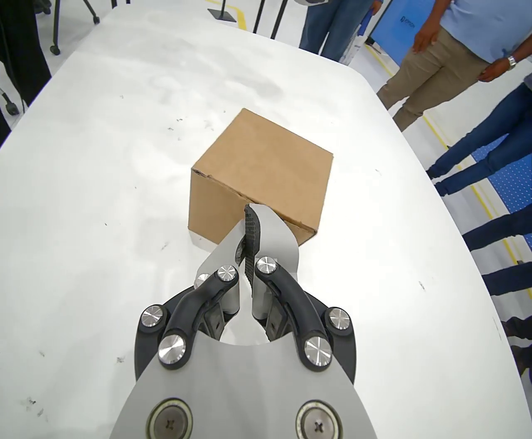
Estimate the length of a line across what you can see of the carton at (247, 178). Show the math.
True size ~ 9.4 cm
Opposite edges: (191, 167), (325, 195)
Size in the image = sqrt((325 - 191)**2 + (195 - 167)**2) = 137 px
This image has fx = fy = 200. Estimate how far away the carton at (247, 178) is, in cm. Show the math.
Distance = focal length * true size / size in the image = 200 * 9.4 / 137 = 13.7 cm
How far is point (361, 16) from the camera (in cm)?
101.8
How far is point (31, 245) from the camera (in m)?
0.144
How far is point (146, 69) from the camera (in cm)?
27.8
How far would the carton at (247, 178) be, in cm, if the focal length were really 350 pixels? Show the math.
Distance = focal length * true size / size in the image = 350 * 9.4 / 137 = 24.0 cm
